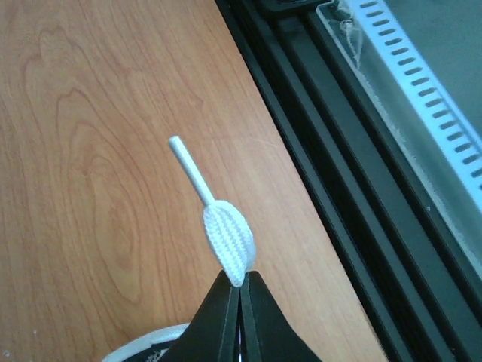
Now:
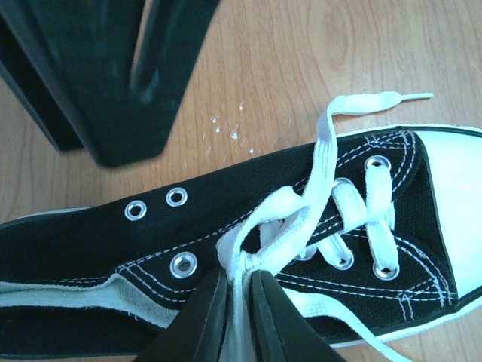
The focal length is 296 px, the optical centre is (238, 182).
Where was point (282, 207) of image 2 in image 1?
out of view
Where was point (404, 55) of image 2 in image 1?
[183, 233]
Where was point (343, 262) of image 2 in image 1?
out of view
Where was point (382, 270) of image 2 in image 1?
out of view
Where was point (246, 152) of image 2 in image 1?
out of view
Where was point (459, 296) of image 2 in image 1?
out of view
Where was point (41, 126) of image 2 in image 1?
moved
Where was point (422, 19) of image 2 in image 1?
[196, 194]
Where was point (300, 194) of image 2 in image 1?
out of view
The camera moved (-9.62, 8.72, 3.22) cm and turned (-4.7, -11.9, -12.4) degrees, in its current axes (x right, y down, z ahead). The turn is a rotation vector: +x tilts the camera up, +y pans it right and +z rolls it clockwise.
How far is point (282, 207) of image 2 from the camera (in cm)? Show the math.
In image 1: out of view, so can't triangulate
Estimated depth ≈ 10.0 cm
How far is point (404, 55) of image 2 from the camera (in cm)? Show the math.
In image 1: (183, 233)
Lens distortion: small
Without the rotation = (183, 233) rotated by (4.7, 11.9, 12.4) degrees = (238, 202)
Shift in x = 238 - 404 = -166 px
Pixels from centre = 238 - 238 = 0 px
Depth = (focal length × move right - pixels from centre × move ahead) / shift = (296 × (-9.62) - 0 × 3.22) / (-166) = (-2847.52 - 0) / (-166) = -2847.52 / (-166) = 17.2 cm
